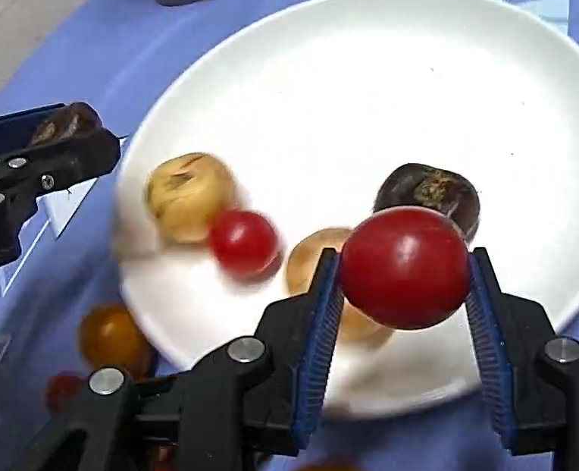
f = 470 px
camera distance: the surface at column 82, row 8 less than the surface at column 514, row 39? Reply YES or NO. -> NO.
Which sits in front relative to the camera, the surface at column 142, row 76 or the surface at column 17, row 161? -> The surface at column 17, row 161.
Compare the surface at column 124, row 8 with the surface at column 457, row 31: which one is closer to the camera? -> The surface at column 457, row 31.
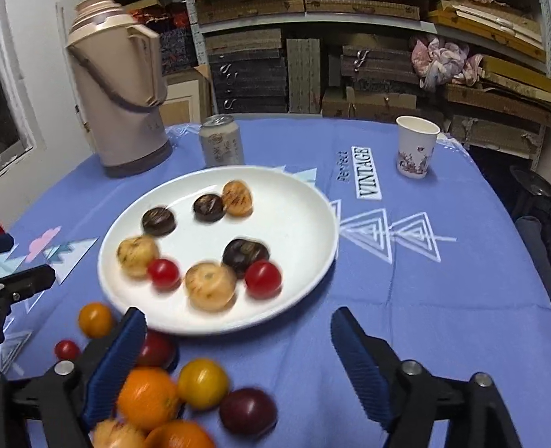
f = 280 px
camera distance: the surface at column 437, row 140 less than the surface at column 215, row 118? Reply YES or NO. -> NO.
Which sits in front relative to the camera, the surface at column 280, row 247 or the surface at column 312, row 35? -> The surface at column 280, row 247.
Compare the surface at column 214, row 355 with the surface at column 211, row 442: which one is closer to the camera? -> The surface at column 211, row 442.
